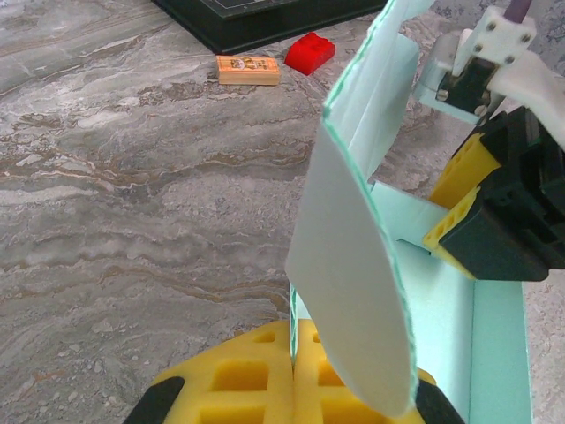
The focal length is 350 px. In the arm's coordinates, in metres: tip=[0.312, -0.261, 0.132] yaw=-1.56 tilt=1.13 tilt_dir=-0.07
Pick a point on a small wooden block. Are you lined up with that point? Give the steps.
Small wooden block: pixel (238, 70)
Where the gripper would land if lowered straight down: (291, 342)
Gap right in the picture ≈ -0.036 m
Gap up in the picture ≈ 0.287 m
Picture right, in the arm's axes = (cos(yaw), sin(yaw)) = (cos(-1.56), sin(-1.56)) = (0.011, -1.000)
Picture up, in the arm's axes = (-sin(yaw), cos(yaw)) = (1.000, 0.011)
Move = gap right * picture right + gap up * picture up = -0.036 * (0.011, -1.000) + 0.287 * (1.000, 0.011) = (0.287, 0.039) m
New position = tip + move = (0.312, -0.261) + (0.287, 0.039) = (0.599, -0.222) m
Distance to move = sqrt(0.287^2 + 0.039^2) = 0.290 m
Lined up (within 0.02 m)? 0.290 >= 0.02, so no
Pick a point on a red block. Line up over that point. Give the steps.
Red block: pixel (312, 50)
Where the gripper would land if lowered straight down: (291, 342)
Gap right in the picture ≈ 0.040 m
Gap up in the picture ≈ 0.340 m
Picture right, in the arm's axes = (cos(yaw), sin(yaw)) = (cos(-1.56), sin(-1.56)) = (0.011, -1.000)
Picture up, in the arm's axes = (-sin(yaw), cos(yaw)) = (1.000, 0.011)
Move = gap right * picture right + gap up * picture up = 0.040 * (0.011, -1.000) + 0.340 * (1.000, 0.011) = (0.340, -0.036) m
New position = tip + move = (0.312, -0.261) + (0.340, -0.036) = (0.652, -0.297) m
Distance to move = sqrt(0.340^2 + (-0.036)^2) = 0.342 m
Lined up already (within 0.02 m)? 0.342 >= 0.02, so no
